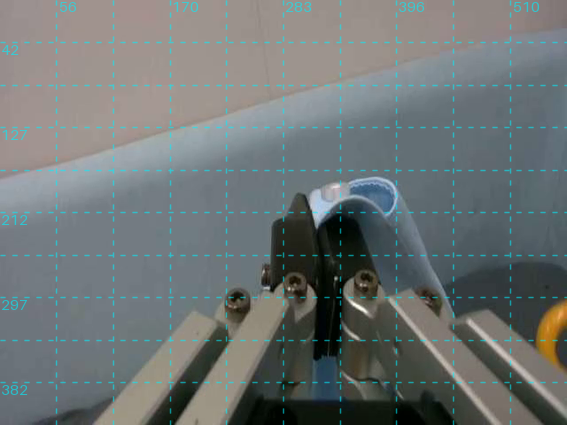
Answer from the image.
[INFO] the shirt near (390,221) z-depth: 12.1 cm.
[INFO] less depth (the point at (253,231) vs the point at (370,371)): The point at (370,371).
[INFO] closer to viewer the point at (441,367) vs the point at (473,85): The point at (441,367).
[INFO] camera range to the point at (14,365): 54.0 cm.
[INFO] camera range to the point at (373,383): 9.5 cm.
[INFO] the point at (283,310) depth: 7.9 cm.
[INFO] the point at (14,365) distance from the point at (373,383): 71.6 cm.
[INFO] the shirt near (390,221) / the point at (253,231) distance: 42.9 cm.
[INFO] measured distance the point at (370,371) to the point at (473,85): 59.8 cm.
